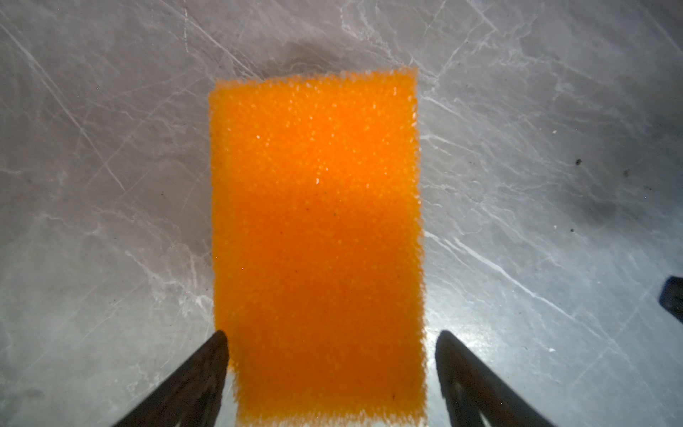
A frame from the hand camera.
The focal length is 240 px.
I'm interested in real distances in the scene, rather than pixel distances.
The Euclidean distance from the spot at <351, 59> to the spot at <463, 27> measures 7 cm.
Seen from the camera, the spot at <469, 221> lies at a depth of 14 cm.
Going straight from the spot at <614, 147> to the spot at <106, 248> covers 31 cm.
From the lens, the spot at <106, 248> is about 15 cm away.
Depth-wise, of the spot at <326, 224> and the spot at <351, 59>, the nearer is the spot at <326, 224>.
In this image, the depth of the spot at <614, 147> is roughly 14 cm.
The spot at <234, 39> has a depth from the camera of 14 cm.
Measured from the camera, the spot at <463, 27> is 14 cm away.
